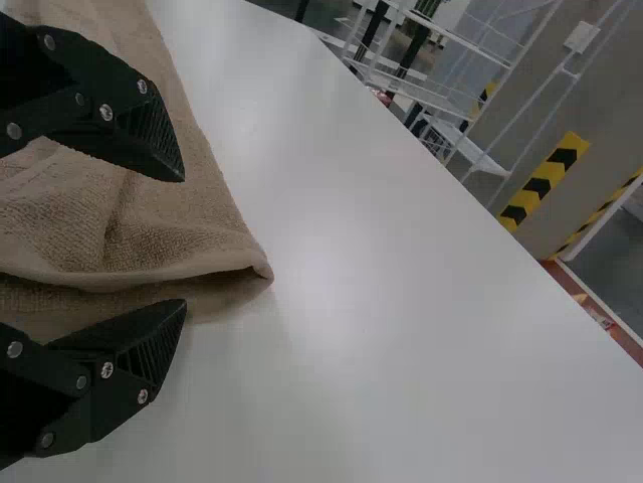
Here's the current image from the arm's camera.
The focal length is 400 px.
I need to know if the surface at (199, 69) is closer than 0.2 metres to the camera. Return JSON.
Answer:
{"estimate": false}
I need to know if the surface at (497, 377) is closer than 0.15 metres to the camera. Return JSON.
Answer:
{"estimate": false}
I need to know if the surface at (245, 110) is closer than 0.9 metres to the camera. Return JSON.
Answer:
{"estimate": true}
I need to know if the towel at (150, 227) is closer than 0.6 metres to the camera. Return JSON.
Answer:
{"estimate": true}
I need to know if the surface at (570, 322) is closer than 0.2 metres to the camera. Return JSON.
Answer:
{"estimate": false}
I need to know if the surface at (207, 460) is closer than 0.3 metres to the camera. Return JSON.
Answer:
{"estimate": true}
